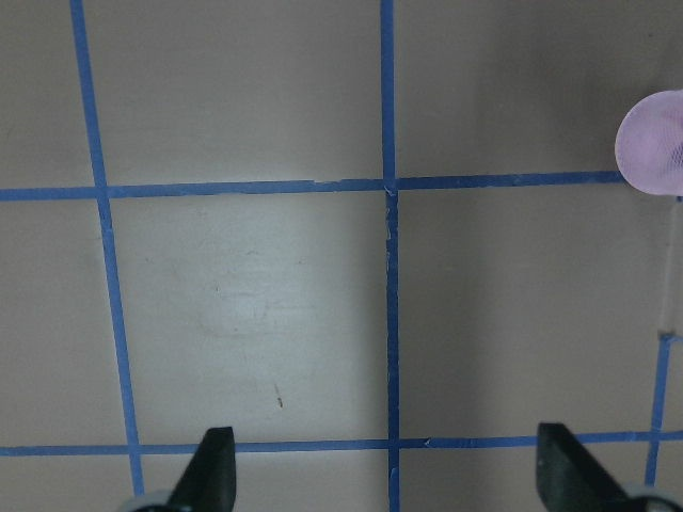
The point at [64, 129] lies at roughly 40cm from the camera.
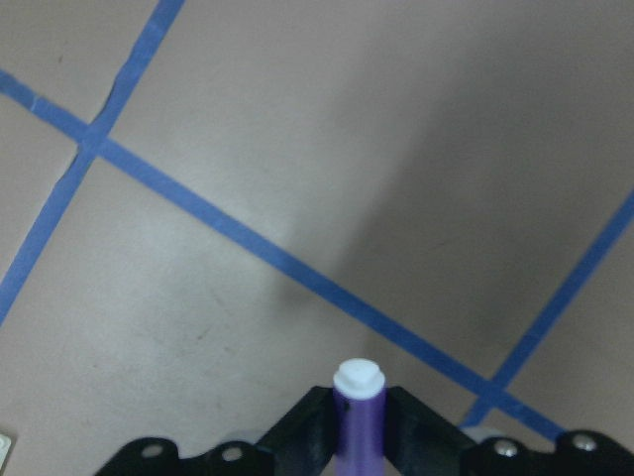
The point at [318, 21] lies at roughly 21cm from the camera.
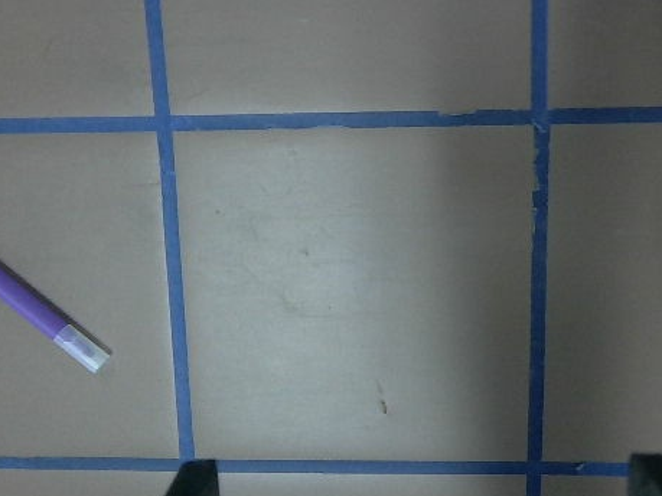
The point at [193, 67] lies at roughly 43cm from the camera.
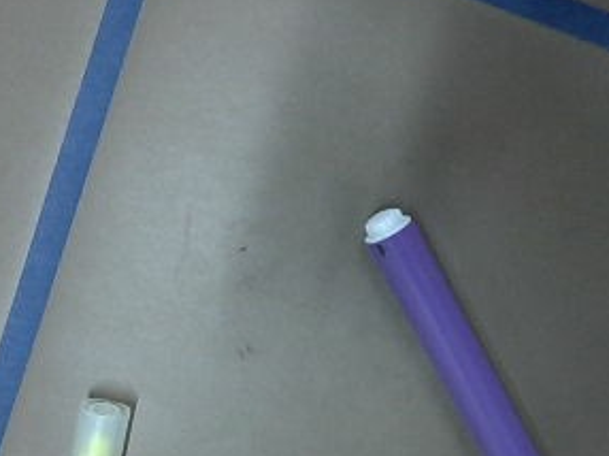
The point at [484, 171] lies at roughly 30cm from the camera.
